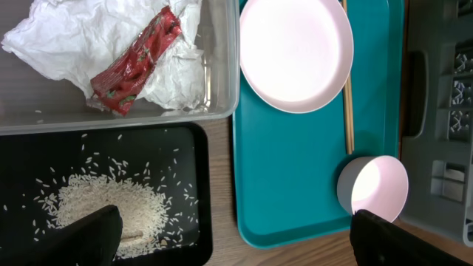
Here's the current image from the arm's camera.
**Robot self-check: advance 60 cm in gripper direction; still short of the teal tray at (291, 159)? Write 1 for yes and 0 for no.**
0

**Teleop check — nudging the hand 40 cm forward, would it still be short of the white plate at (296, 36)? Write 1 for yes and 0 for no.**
0

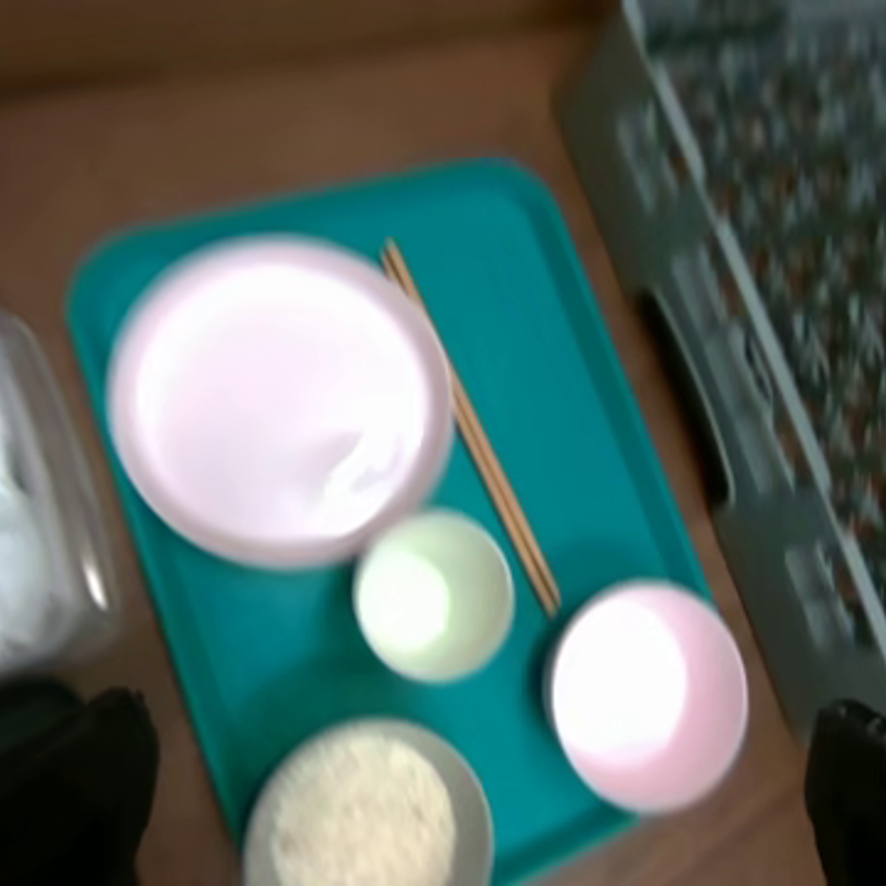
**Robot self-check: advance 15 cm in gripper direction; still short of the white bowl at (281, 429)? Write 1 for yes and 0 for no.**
1

